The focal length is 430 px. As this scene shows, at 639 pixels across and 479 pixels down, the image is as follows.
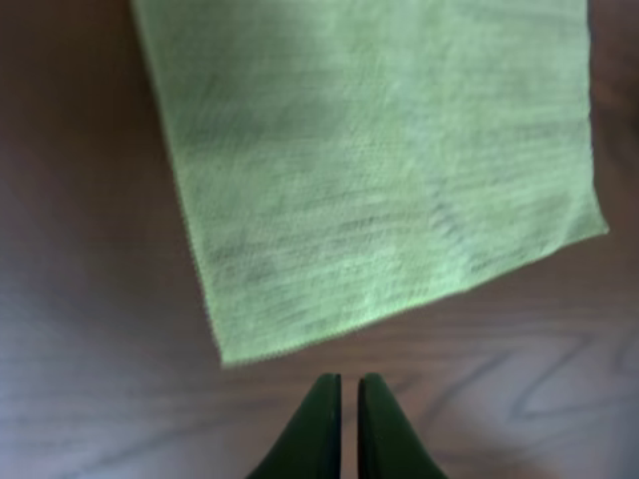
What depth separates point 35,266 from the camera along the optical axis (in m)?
0.16

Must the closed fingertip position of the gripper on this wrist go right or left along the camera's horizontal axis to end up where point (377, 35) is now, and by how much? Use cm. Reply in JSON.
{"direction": "right", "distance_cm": 2.5}

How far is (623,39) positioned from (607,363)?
0.895ft

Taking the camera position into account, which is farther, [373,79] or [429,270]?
[429,270]

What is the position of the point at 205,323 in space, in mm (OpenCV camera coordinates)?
(-49, 37, 191)

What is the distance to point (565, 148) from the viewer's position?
30.4 cm

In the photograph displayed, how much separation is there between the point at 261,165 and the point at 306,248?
0.04m

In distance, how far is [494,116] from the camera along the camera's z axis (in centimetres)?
26.6

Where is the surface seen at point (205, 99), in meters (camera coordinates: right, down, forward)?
(-0.047, -0.058, 0.182)

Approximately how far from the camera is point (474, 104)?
0.842 ft

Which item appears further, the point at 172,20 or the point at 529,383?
the point at 529,383

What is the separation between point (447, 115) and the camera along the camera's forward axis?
24.6 centimetres

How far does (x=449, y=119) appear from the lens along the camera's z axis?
24.7 cm

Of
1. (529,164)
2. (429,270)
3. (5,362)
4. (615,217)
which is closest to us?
(5,362)

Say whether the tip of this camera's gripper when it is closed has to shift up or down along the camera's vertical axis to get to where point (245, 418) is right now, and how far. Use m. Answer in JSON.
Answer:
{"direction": "down", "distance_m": 0.050}

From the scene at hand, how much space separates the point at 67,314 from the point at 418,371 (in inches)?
7.23

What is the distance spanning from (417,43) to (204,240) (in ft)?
0.51

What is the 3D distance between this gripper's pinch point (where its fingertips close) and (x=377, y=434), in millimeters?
31

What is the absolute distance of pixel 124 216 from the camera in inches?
6.77

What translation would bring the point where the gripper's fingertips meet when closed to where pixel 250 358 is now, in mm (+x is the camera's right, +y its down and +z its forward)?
(-36, 21, 105)

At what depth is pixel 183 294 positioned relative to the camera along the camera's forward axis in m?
0.18

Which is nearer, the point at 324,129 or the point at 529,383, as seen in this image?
the point at 324,129

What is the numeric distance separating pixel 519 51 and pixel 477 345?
19.4cm

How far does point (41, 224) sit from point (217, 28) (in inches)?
4.03

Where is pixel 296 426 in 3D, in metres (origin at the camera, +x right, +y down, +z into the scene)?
(-0.004, 0.030, 0.069)

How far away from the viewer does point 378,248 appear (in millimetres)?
229

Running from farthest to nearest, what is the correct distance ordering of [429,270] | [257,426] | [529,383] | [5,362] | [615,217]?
[615,217] > [529,383] > [429,270] > [257,426] > [5,362]
